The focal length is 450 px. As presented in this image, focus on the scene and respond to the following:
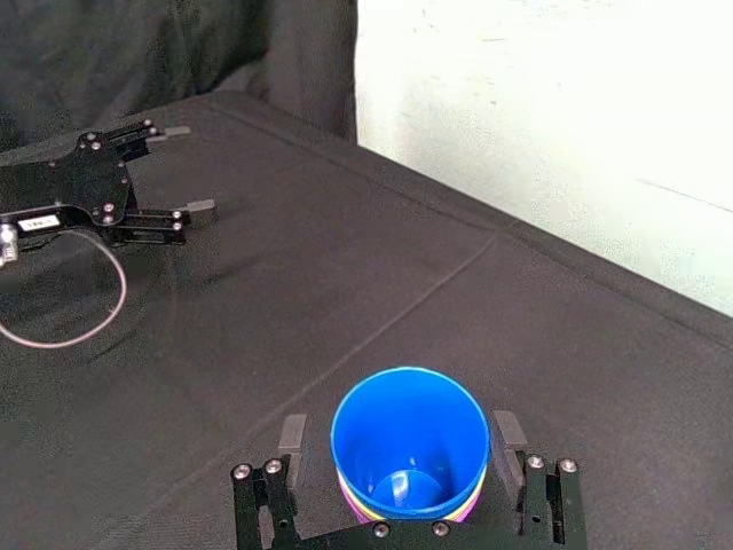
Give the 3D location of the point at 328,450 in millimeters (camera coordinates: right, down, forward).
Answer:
(-28, 108, 290)

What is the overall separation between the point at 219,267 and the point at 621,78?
21.44 inches

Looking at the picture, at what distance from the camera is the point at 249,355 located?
34.7 centimetres

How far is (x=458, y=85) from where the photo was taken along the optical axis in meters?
0.762

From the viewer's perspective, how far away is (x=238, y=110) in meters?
0.707

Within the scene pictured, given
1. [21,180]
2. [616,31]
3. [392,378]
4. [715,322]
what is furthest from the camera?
[616,31]

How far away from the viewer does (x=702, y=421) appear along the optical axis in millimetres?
297

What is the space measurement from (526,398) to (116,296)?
0.352 m

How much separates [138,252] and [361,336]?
250mm

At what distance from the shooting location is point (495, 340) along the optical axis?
1.158 ft

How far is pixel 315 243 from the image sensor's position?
451 mm

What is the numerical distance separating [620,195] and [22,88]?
846mm

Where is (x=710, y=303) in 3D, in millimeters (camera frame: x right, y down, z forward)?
(473, 29, 622)

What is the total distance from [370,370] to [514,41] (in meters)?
0.565

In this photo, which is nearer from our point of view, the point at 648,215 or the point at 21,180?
the point at 21,180

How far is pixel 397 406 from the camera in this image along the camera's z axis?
22.3cm

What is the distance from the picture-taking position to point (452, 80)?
76.6cm

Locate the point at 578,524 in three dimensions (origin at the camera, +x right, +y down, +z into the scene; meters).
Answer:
(0.063, 0.073, 0.135)

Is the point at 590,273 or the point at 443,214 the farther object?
the point at 443,214

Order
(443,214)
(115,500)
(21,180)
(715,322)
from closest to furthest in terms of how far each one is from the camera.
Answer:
(115,500) < (21,180) < (715,322) < (443,214)

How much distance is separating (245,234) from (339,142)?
0.729 feet

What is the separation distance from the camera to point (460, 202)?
0.496 meters

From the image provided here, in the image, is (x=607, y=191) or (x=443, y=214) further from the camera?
(x=607, y=191)
